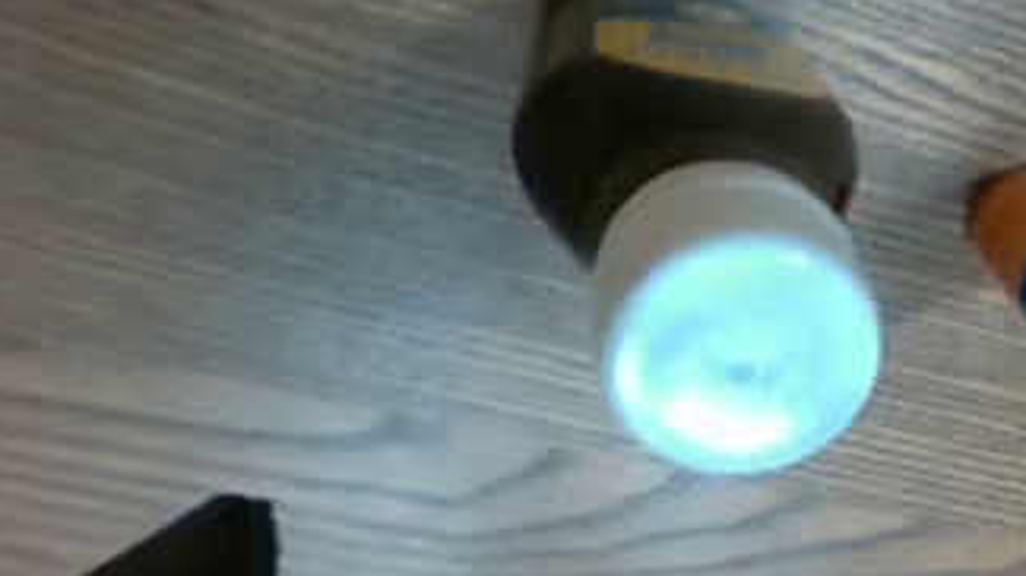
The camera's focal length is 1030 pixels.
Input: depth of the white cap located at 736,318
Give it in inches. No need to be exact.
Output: It's roughly 4 in from the lens.
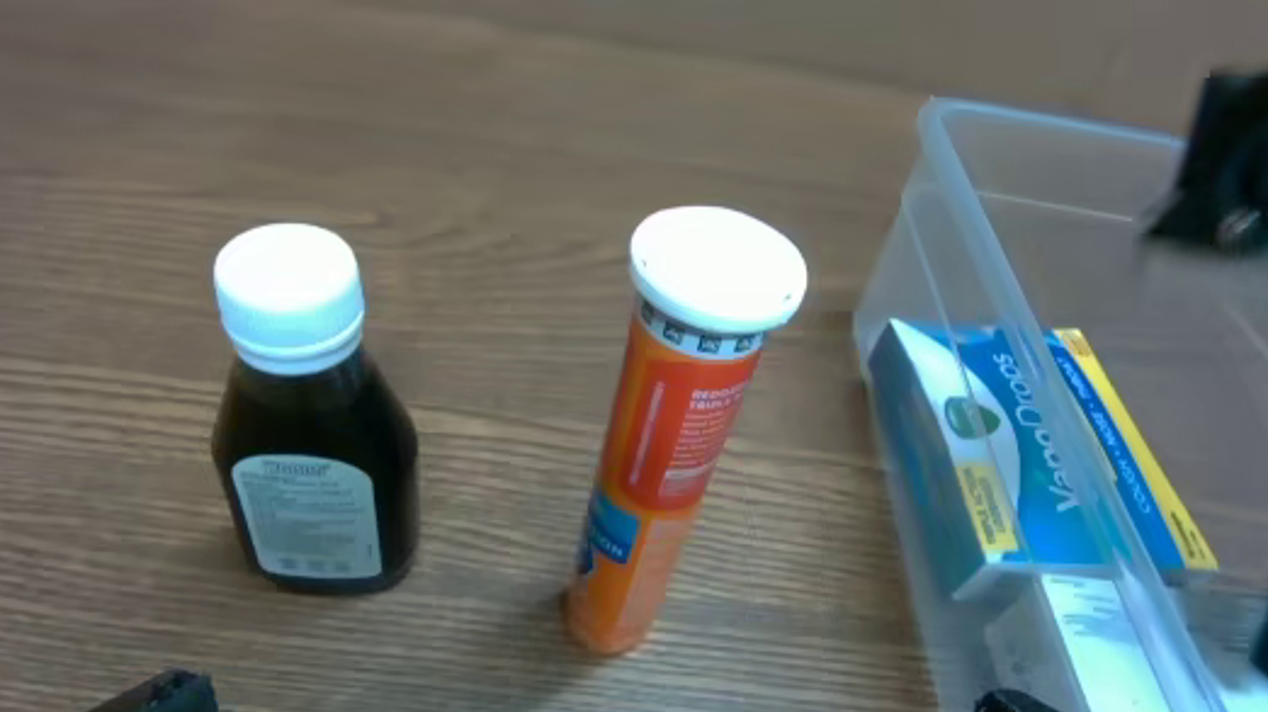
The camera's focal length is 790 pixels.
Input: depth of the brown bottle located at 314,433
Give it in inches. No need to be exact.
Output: It's roughly 7 in from the lens.
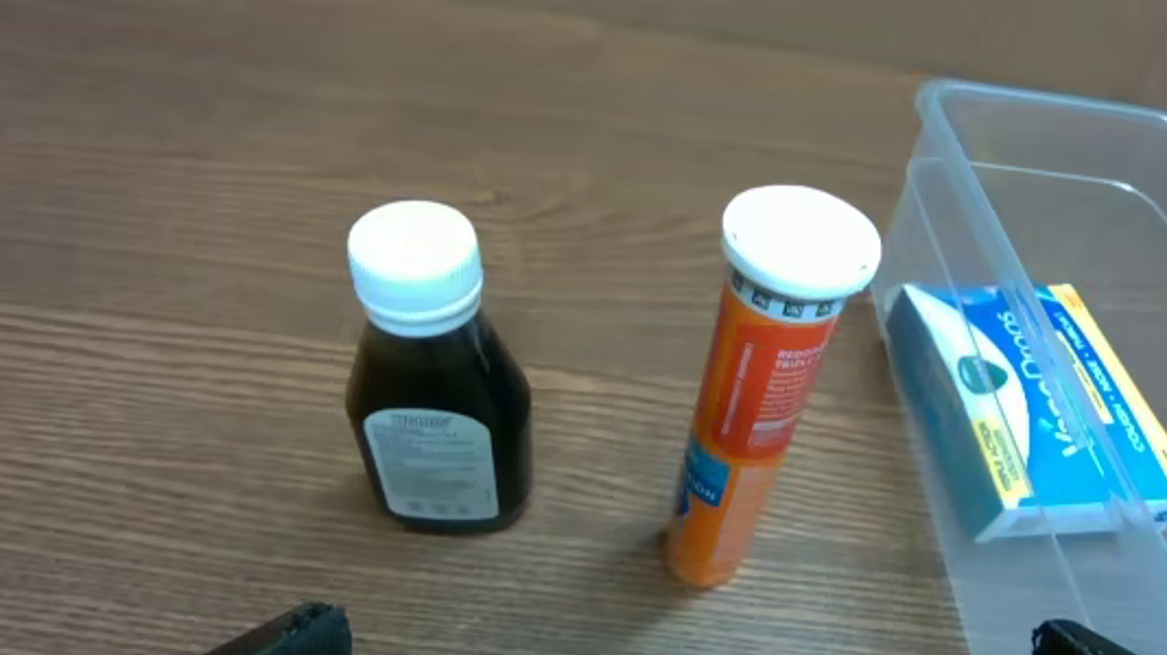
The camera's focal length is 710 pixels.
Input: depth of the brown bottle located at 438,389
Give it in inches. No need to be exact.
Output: It's roughly 7 in from the lens.
